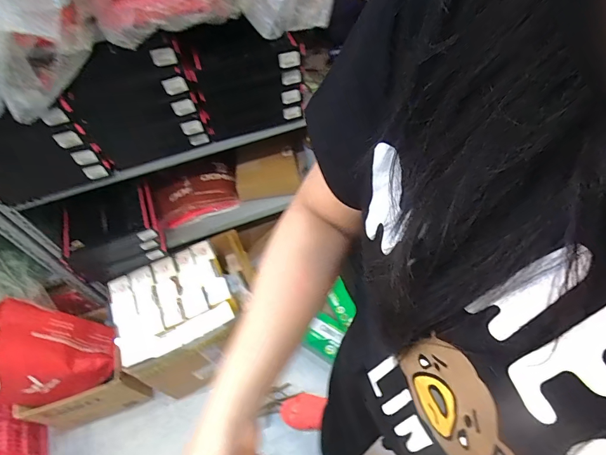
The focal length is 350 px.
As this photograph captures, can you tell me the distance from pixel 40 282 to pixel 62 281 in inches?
2.14

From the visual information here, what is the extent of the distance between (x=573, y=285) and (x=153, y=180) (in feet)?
3.823

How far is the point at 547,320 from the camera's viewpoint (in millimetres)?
179

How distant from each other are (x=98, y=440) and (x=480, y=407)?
143.8 cm

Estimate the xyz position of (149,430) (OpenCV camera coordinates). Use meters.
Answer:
(-0.537, 0.711, 1.270)

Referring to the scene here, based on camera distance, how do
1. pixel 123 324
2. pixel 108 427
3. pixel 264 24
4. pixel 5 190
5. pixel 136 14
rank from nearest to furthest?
pixel 136 14 → pixel 264 24 → pixel 5 190 → pixel 123 324 → pixel 108 427

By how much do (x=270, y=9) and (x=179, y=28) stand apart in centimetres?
17.1

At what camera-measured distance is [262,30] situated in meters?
0.694

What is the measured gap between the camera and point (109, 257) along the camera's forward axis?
1.049 m

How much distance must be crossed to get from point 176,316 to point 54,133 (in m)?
0.557

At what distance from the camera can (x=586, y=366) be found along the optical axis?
0.168m

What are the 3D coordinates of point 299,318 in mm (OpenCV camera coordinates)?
(-4, 92, 361)

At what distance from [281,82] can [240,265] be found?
0.679 m

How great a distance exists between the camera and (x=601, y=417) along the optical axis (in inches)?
6.39

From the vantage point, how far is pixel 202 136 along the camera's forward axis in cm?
89.8

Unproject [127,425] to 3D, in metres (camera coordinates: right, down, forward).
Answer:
(-0.609, 0.689, 1.266)

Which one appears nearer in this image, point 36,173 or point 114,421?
point 36,173

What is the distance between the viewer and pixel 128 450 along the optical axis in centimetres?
124.5

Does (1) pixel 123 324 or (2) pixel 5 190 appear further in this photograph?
(1) pixel 123 324

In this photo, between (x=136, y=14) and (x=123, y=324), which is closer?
(x=136, y=14)

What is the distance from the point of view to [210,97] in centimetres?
81.3

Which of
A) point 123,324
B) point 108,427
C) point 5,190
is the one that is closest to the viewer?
point 5,190

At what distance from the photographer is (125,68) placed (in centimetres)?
70.3
